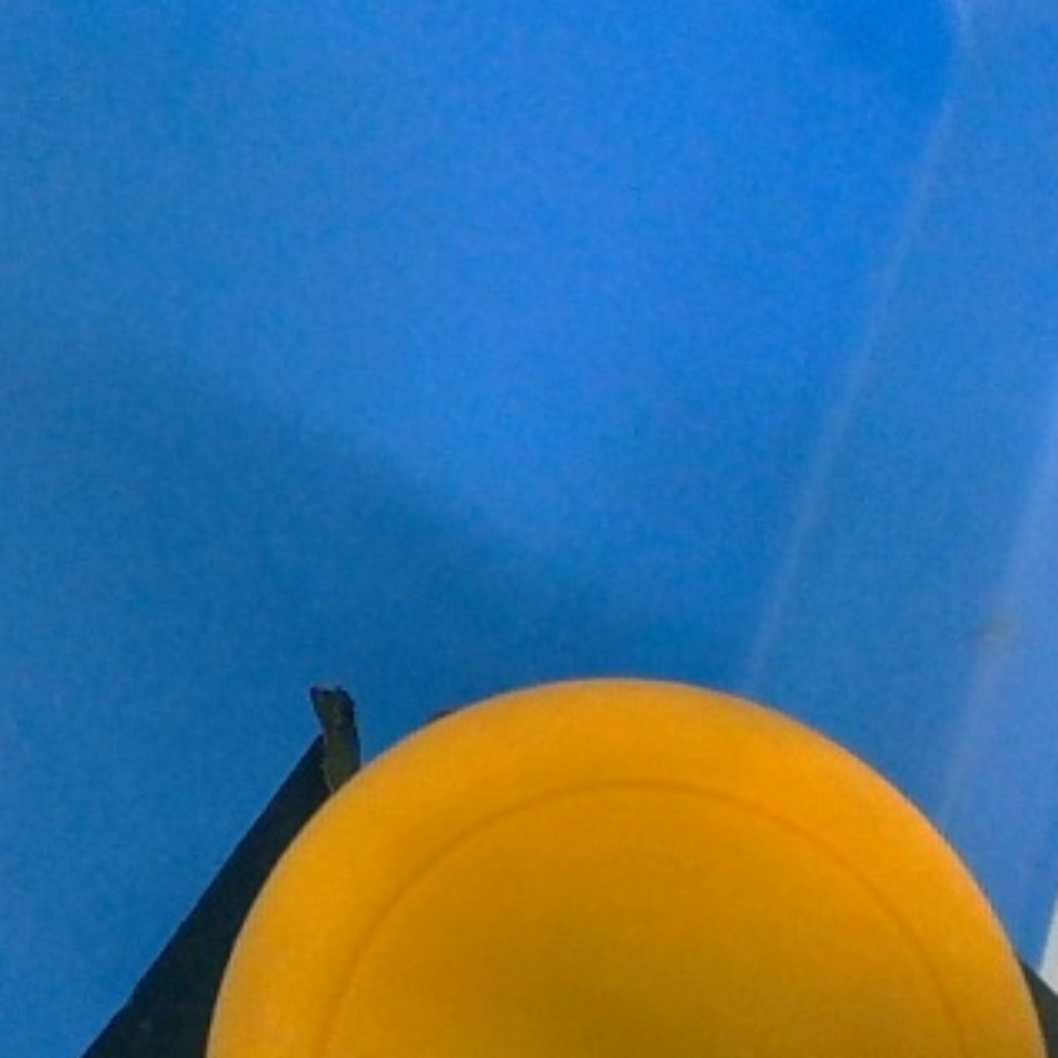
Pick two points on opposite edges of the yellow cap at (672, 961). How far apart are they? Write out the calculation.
Physical size ≈ 4.1 cm
Endpoints: (231, 961), (1016, 961)
Size in the image = 1016 − 231 = 785 px
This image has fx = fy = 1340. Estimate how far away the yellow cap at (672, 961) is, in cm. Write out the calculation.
Depth = focal length × physical size ÷ size in the image = 1340 × 4.1 ÷ 785 = 7.0 cm
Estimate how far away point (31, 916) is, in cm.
12.3
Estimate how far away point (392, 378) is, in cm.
14.7
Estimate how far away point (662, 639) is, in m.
0.147
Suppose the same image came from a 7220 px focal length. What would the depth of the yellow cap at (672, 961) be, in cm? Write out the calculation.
Depth = focal length × physical size ÷ size in the image = 7220 × 4.1 ÷ 785 = 37.7 cm
